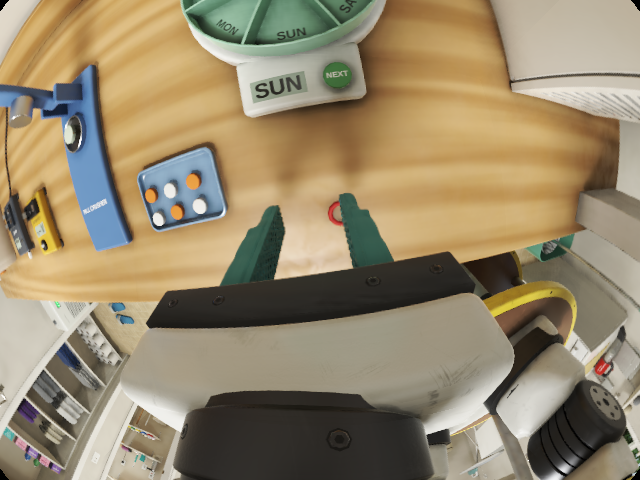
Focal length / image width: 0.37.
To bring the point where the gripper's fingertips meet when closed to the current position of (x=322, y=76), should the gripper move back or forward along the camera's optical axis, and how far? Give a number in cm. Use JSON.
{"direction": "back", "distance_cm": 3.2}

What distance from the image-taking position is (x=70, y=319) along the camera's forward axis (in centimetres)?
91.0

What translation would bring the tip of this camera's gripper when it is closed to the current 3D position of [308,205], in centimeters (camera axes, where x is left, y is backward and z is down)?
(0.4, -3.4, -1.1)

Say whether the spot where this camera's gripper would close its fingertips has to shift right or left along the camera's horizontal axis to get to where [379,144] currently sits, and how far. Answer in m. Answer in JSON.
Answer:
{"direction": "right", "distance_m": 0.060}

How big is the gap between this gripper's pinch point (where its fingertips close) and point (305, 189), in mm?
38

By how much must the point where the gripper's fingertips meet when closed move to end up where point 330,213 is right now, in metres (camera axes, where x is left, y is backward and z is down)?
(-0.017, -0.032, -0.003)

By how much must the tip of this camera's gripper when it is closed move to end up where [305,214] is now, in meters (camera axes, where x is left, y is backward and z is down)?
(0.007, -0.038, -0.003)

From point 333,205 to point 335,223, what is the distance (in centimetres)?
1.8

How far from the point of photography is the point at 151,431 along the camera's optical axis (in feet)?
6.410

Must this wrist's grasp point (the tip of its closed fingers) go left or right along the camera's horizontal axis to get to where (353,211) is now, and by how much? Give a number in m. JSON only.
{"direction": "right", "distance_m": 0.027}

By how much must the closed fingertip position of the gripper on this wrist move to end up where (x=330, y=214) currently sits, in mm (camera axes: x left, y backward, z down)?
(-17, -33, -3)

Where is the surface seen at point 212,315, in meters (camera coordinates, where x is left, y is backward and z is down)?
(0.034, -0.066, 0.024)

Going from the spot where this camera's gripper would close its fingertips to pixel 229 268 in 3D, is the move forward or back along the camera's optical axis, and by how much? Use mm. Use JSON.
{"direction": "back", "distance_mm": 75}

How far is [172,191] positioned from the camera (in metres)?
0.200

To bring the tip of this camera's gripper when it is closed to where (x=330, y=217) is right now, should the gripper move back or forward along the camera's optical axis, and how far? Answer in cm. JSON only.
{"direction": "forward", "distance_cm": 3.4}

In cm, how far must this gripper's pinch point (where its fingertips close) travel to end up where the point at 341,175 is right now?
5.1

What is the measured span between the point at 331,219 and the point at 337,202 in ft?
0.056

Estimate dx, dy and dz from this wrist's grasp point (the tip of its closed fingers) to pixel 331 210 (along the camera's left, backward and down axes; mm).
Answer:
(-17, -31, -6)

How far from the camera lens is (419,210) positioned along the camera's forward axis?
220 millimetres
